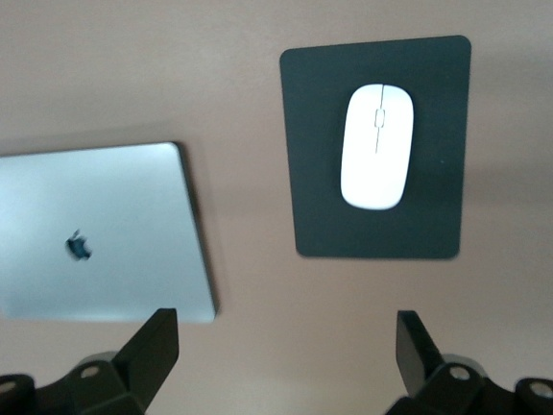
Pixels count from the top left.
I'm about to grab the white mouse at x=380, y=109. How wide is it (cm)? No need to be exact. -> Roughly 6 cm.
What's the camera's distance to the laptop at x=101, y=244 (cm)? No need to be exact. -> Roughly 42 cm.
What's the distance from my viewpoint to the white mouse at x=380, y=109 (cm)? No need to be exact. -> Roughly 31 cm.
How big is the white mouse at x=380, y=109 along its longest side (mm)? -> Roughly 111 mm.
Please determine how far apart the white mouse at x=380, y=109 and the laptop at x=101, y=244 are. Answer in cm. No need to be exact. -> Roughly 34 cm.
